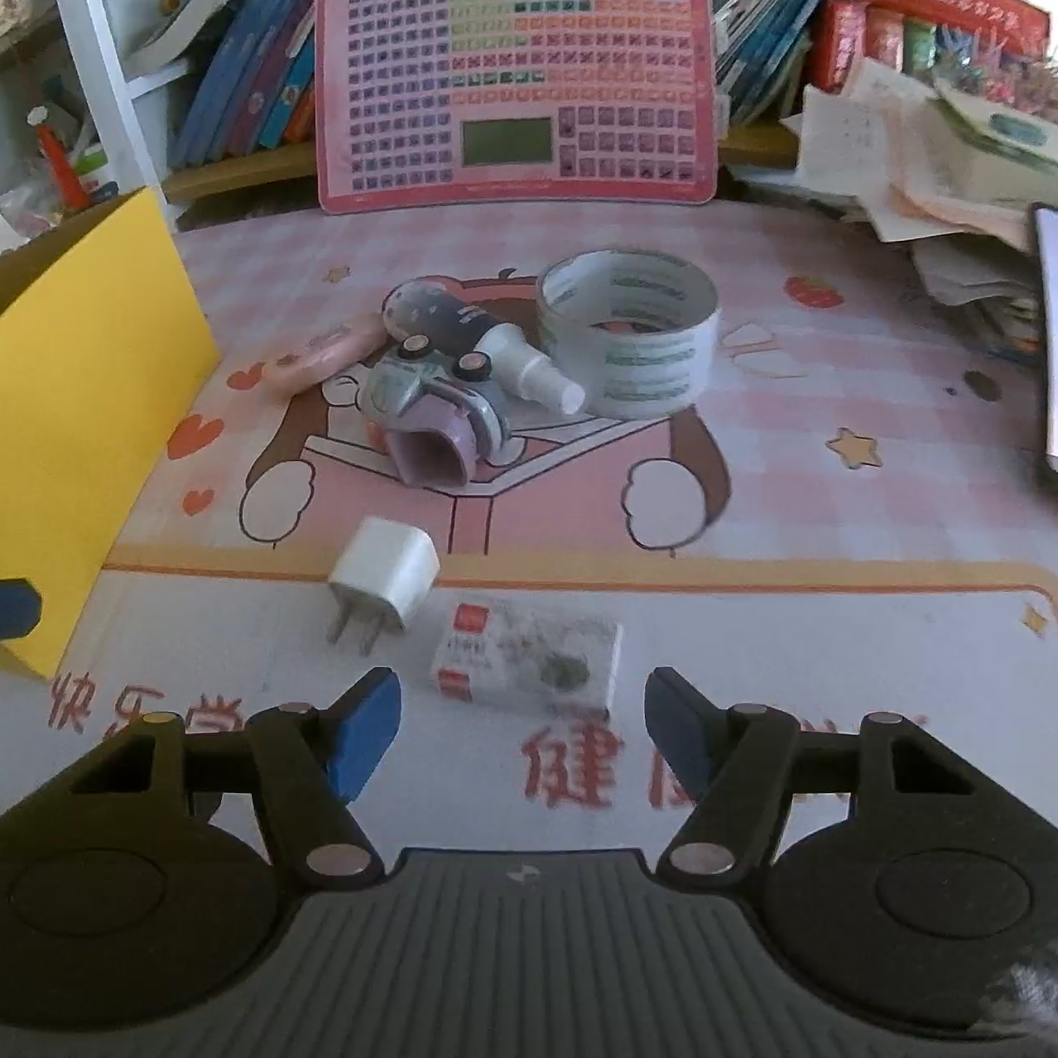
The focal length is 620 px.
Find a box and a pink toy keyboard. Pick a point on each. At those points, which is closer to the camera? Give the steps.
Box: at (523, 660), depth ≈ 18.3 cm
Pink toy keyboard: at (459, 92), depth ≈ 38.4 cm
Depths: 18.3 < 38.4
Closer to the camera: box
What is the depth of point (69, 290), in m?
0.199
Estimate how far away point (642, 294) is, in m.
0.293
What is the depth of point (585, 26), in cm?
34.5
